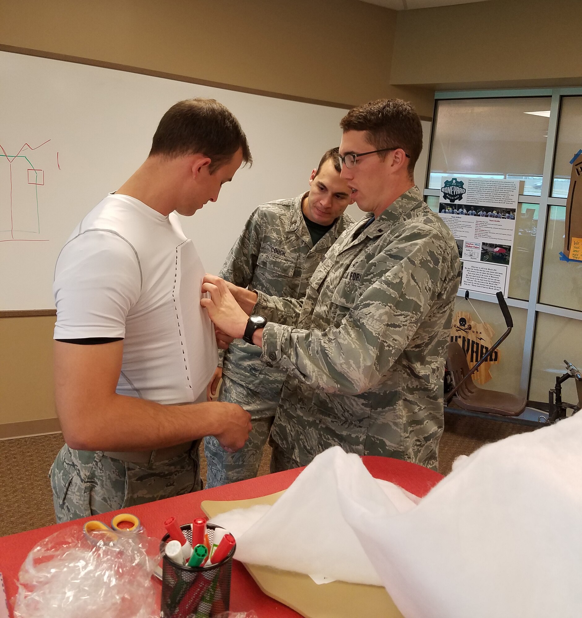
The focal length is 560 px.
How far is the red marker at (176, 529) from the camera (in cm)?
82.0
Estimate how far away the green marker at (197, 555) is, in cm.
78.1
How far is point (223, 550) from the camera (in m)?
0.798
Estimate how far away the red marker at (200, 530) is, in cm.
81.2
